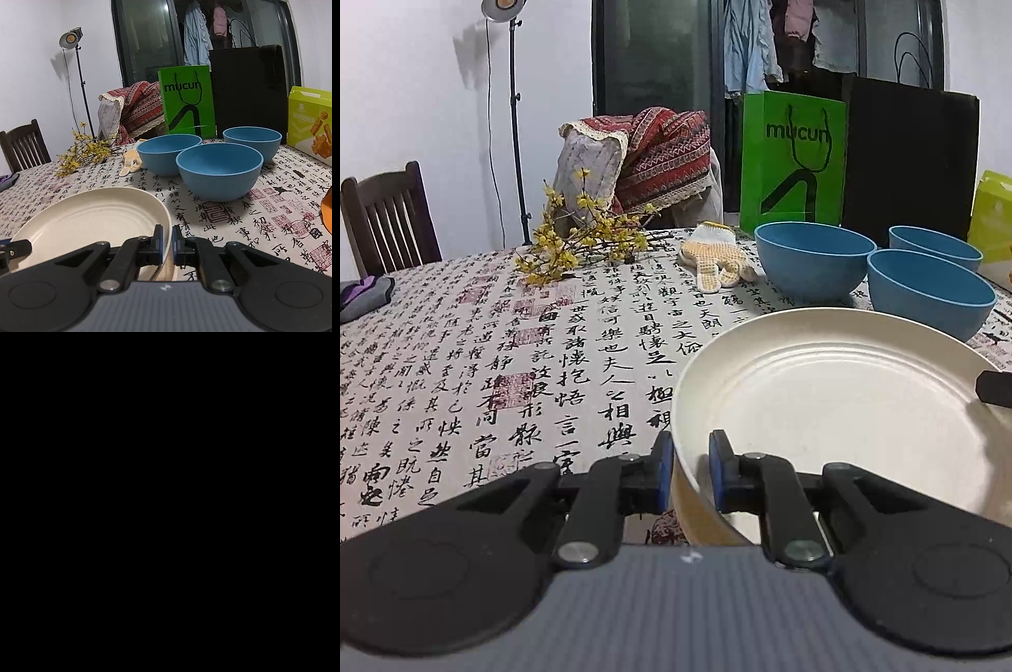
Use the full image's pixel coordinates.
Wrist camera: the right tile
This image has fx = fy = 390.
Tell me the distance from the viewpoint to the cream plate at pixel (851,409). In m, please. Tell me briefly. 0.204 m or so.
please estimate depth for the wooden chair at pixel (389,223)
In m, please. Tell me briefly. The depth is 0.814 m.
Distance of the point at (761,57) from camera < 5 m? Yes
